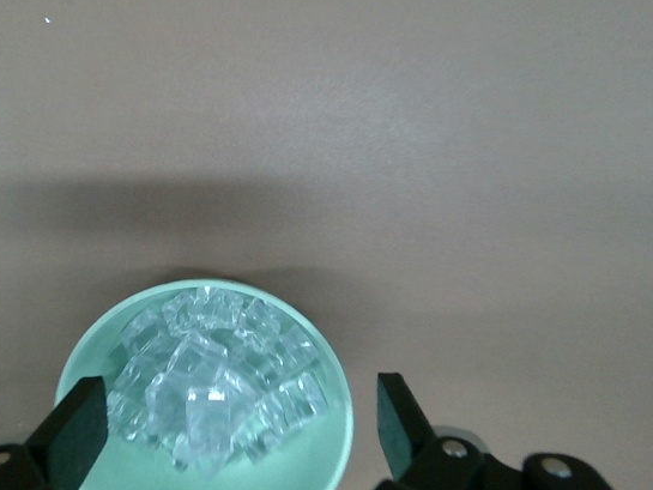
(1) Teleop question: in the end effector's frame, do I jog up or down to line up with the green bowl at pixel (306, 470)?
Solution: Down.
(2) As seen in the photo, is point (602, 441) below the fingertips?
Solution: Yes.
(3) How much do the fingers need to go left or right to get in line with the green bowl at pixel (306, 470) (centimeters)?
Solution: 2.7 centimeters right.
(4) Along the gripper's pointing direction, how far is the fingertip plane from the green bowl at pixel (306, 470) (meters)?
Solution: 0.049 meters.
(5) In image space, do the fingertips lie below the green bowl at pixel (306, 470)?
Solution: No.
